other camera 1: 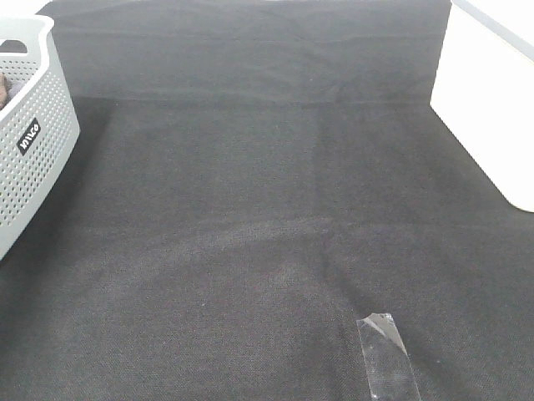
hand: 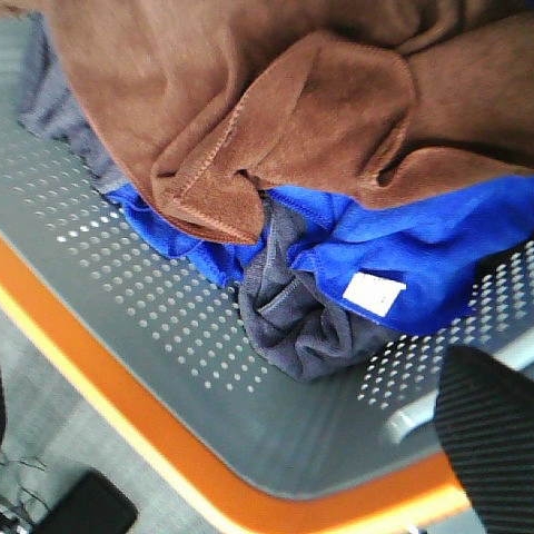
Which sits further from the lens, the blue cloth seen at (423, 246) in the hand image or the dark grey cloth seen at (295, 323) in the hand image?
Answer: The dark grey cloth.
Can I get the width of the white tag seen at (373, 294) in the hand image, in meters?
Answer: Around 0.026 metres.
